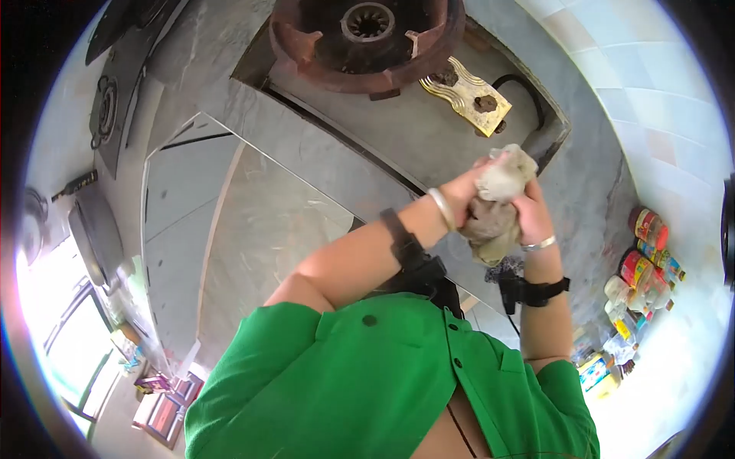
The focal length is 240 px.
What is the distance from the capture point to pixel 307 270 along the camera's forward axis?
283 millimetres

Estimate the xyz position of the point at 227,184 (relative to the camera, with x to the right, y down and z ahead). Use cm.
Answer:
(-99.2, -30.5, 125.6)

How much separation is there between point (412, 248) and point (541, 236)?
7.23 inches

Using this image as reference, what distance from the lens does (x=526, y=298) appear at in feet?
0.983

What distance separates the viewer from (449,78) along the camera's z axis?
37.8 centimetres

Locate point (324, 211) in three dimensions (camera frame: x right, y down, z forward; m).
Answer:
(-0.331, -0.121, 1.321)

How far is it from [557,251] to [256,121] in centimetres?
57.8

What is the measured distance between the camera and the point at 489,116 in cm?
40.6

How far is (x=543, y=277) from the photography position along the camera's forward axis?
0.917 feet

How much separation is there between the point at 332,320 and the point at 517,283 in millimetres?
270

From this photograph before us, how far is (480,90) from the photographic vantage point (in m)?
0.386

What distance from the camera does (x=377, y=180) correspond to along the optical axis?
1.425 ft

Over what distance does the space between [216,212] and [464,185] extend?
61.29 inches

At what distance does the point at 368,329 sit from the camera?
19.5cm

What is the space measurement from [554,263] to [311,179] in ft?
1.460

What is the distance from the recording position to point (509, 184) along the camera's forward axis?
25.0 cm

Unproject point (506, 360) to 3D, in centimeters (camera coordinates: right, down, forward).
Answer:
(13.1, 13.6, 19.8)
